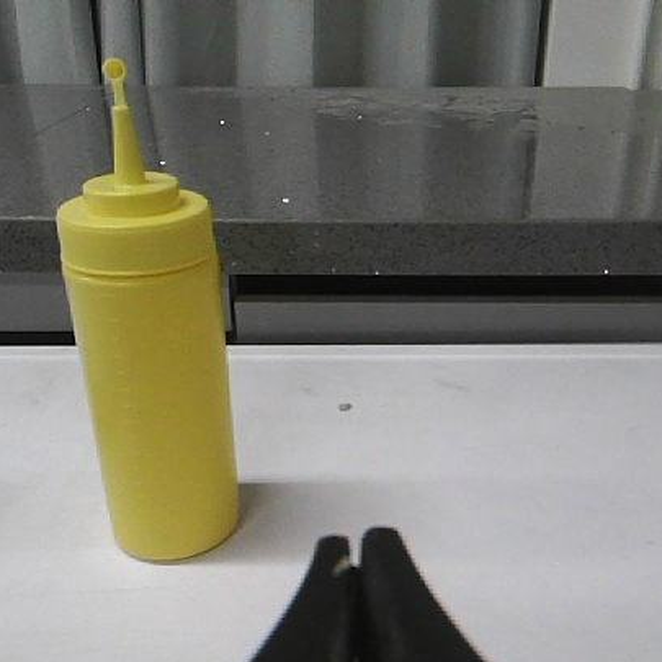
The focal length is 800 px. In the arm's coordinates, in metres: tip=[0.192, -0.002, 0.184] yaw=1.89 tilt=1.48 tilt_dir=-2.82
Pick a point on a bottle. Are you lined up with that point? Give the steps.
Bottle: pixel (139, 252)
Spot straight below the gripper: below the image
Gap right in the image ≈ -0.088 m
Gap up in the image ≈ 0.207 m
Image right, in the arm's axes = (cos(yaw), sin(yaw)) = (cos(1.89), sin(1.89)) = (-0.314, 0.949)
Image up, in the arm's axes = (-sin(yaw), cos(yaw)) = (-0.949, -0.314)
Move = gap right × image right + gap up × image up = -0.088 × (-0.314, 0.949) + 0.207 × (-0.949, -0.314) = (-0.169, -0.149) m
Goal = tip + move = (0.192, -0.002) + (-0.169, -0.149) = (0.023, -0.151) m
Length of the move = √((-0.169)² + (-0.149)²) = 0.225 m
Lined up (within 0.02 m)? 0.225 ≥ 0.02, so no
